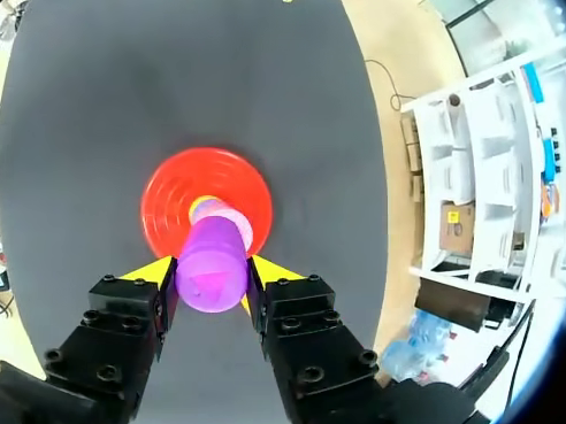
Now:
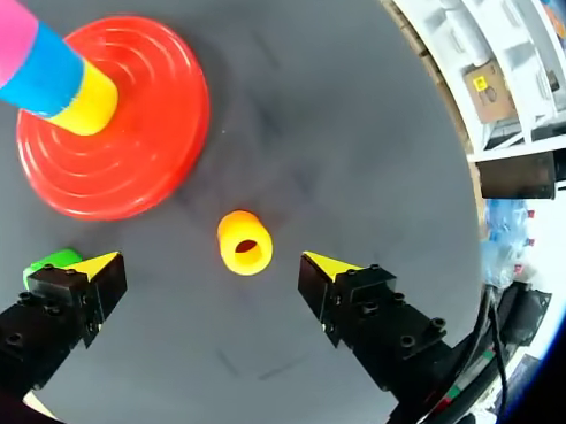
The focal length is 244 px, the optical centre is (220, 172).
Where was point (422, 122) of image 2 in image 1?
[365, 272]
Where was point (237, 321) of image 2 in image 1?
[234, 337]
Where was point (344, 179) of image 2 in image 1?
hidden
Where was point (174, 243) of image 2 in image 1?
hidden
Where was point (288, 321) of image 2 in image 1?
[257, 344]
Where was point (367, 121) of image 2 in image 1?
[335, 266]
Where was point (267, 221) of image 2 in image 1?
hidden
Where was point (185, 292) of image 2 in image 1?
[217, 318]
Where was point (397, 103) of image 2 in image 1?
[356, 261]
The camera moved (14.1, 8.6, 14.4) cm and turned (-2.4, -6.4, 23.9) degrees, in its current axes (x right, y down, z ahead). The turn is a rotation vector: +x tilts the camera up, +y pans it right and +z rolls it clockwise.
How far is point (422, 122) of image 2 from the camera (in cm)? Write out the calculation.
Match in image 1: (365, 272)
Lens distortion: too large to triangulate
Depth by eye ≈ 17.3 cm
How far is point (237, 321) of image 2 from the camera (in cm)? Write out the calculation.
Match in image 1: (234, 337)
Lens distortion: too large to triangulate
Depth by eye ≈ 16.8 cm
